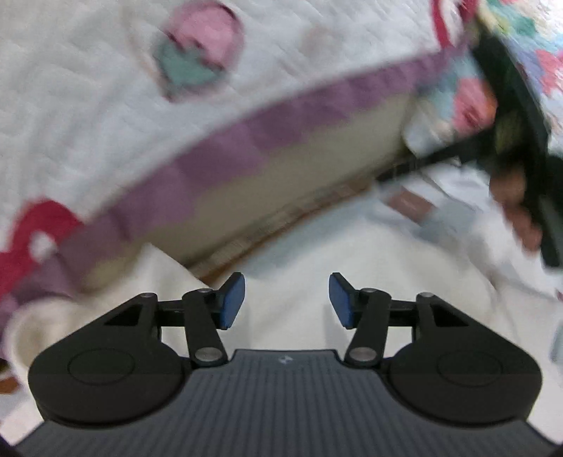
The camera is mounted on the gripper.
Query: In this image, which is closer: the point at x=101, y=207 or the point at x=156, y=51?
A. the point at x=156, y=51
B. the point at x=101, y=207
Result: A
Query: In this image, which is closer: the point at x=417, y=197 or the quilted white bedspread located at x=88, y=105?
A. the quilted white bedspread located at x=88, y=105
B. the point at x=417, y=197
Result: A
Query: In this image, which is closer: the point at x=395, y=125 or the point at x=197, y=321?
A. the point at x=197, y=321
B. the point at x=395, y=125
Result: A
